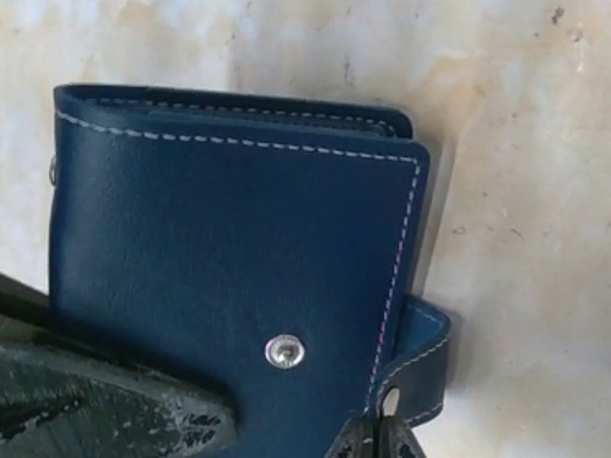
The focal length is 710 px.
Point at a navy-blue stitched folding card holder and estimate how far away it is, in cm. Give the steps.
Position in the image: (240, 201)
Endpoints: (55, 311), (407, 282)
Size in the image = sqrt((407 - 55)^2 + (311 - 282)^2) = 353 px
True size ≈ 7.5 cm
Distance from the camera = focal length * true size / size in the image = 710 * 7.5 / 353 = 15.1 cm
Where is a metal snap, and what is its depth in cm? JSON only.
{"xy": [283, 348], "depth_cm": 16.2}
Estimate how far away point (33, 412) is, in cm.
14.4
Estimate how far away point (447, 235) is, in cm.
16.4
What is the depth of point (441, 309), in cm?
16.9
